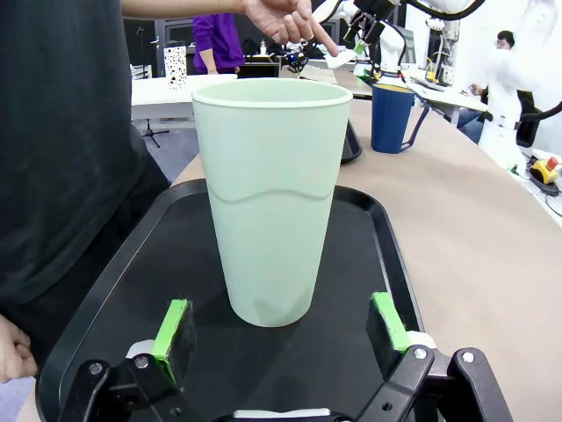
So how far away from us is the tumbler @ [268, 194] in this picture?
15.4 centimeters
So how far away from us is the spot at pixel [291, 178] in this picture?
15.1 centimeters
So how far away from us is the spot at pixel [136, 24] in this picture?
375.8 centimeters
